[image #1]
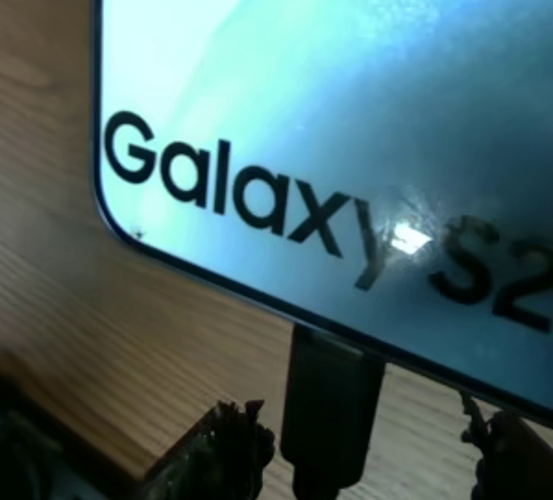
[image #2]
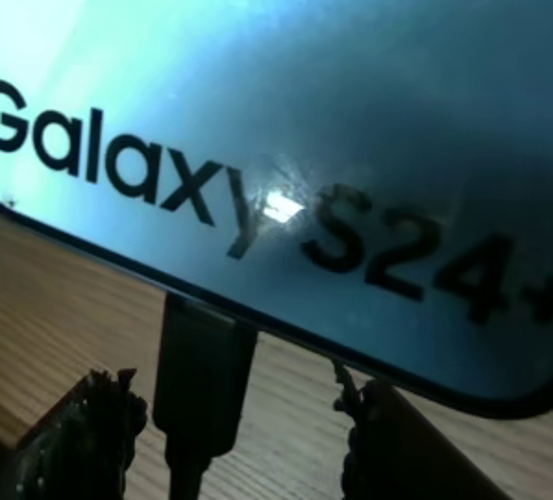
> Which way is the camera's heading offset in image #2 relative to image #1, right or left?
right
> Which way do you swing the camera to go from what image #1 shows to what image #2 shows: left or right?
right
